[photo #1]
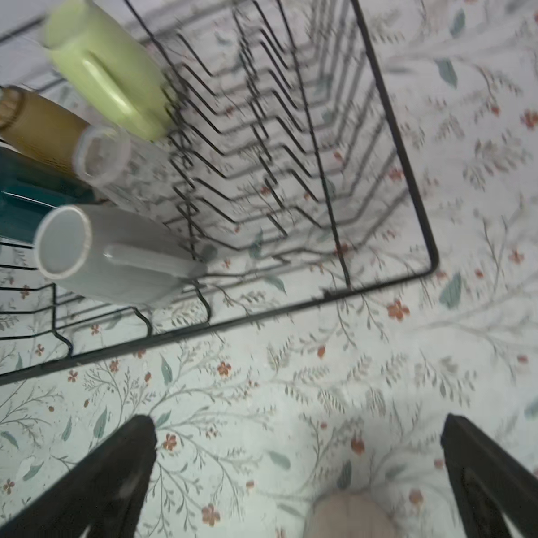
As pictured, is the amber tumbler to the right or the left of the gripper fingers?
Left
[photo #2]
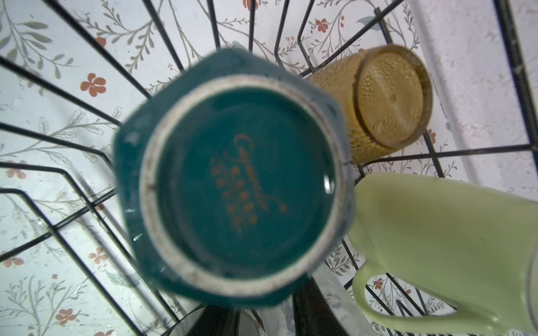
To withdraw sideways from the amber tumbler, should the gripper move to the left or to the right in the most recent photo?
Left
